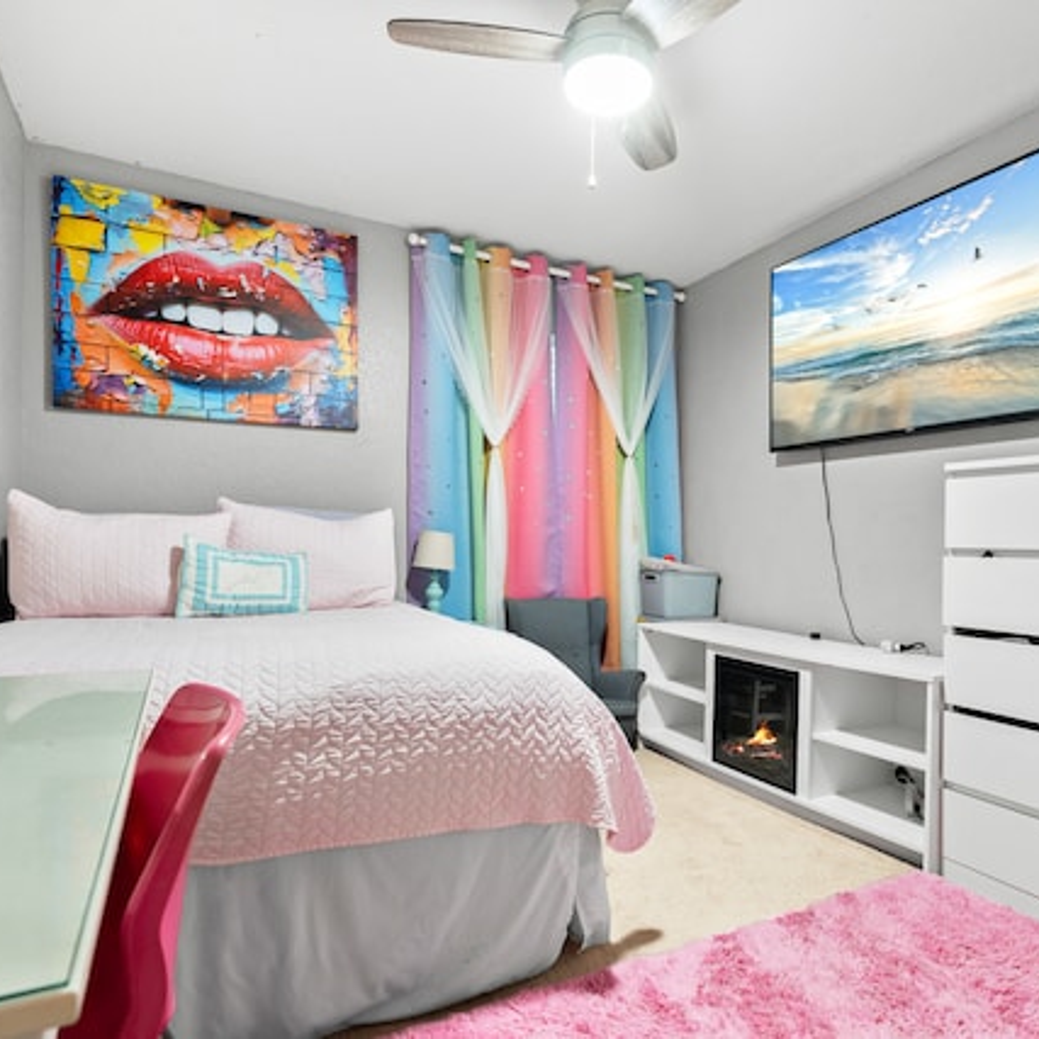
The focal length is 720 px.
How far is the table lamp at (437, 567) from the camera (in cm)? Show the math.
Opposite edges: (442, 530), (425, 608)
Real size ≈ 35.8 cm
Size in pixels = √((442 − 425)² + (608 − 530)²) = 80 px
Depth = focal length × real size ÷ size in pixels = 720 × 35.8 ÷ 80 = 322.2 cm
